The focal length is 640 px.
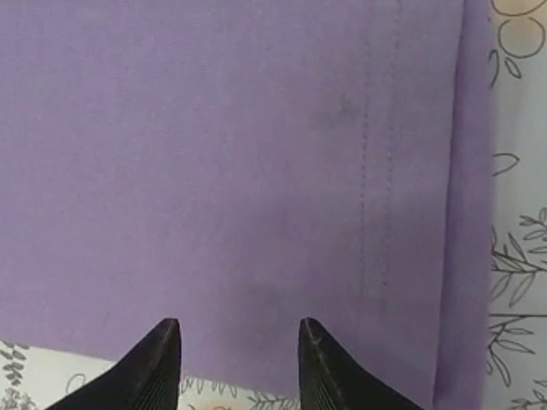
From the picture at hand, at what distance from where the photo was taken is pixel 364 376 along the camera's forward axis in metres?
0.106

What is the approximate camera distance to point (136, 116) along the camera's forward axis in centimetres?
18.5

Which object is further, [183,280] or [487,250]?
[183,280]

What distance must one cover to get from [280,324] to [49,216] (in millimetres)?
82

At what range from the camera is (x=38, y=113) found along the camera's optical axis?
0.197m

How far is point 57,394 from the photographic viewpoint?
0.218 m

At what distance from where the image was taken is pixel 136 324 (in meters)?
0.199

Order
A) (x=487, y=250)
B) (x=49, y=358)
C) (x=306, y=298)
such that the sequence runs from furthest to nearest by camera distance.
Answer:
(x=49, y=358) > (x=306, y=298) > (x=487, y=250)

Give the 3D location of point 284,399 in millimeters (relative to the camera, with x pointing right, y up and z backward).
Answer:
(3, -57, -185)

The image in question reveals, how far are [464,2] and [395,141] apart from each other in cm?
3.4

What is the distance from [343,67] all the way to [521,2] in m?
0.042

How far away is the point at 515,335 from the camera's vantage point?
6.22 inches

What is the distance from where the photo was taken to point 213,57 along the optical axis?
174mm

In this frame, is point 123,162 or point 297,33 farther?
point 123,162

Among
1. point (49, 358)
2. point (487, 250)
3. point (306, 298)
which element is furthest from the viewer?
point (49, 358)

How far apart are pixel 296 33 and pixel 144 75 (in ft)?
0.150

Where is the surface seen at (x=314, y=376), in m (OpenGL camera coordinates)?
(0.007, -0.030, -0.111)

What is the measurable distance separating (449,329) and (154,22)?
11.4 centimetres

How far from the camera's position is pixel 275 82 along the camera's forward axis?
0.170 metres

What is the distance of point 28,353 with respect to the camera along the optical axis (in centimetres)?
22.0

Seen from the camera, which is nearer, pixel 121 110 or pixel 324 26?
pixel 324 26

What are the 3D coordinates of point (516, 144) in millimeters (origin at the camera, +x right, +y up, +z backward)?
(56, 14, -151)

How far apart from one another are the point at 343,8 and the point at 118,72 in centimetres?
6.7
